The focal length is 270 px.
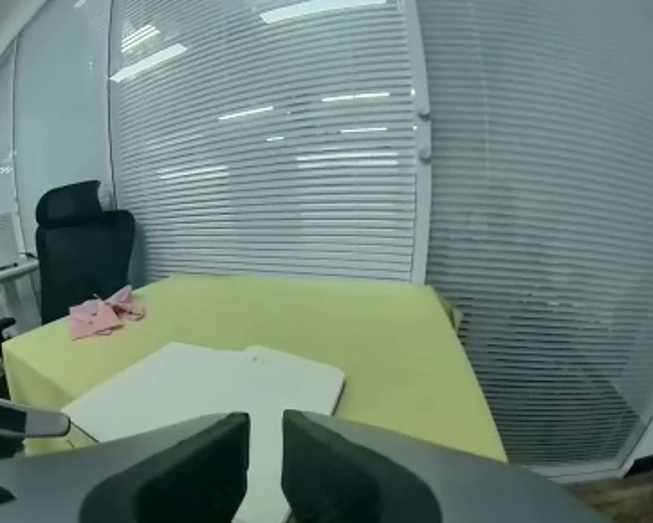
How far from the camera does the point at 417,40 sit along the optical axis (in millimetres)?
580

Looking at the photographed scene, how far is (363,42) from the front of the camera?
0.613 metres

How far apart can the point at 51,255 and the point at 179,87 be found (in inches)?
32.48

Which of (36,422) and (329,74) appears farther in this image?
(329,74)

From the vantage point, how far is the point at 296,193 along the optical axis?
28.67 inches

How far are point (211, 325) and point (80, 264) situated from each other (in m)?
0.794

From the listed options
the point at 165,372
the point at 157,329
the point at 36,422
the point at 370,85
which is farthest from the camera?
the point at 370,85

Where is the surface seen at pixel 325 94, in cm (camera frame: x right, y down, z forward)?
(1.0, -43.5, 66.0)

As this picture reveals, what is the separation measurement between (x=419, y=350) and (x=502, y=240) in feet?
1.529

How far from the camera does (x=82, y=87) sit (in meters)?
0.776

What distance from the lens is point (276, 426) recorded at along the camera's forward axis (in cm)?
22.0

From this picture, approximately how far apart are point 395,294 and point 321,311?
195 millimetres

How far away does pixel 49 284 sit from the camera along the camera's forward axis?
0.745 metres

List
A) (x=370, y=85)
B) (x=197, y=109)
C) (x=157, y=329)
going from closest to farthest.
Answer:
(x=157, y=329)
(x=370, y=85)
(x=197, y=109)

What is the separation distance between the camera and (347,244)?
733 millimetres

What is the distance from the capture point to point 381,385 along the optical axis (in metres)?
0.305

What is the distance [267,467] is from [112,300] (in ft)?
1.934

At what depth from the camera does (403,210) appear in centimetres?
68.9

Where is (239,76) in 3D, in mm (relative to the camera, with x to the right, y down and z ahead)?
(-233, -544, 683)

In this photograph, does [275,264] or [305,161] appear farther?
[275,264]

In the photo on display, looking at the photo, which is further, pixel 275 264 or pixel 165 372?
pixel 275 264

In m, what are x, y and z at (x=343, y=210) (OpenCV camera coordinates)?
(0.046, -0.134, 0.716)

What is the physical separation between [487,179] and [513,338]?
17.13 inches
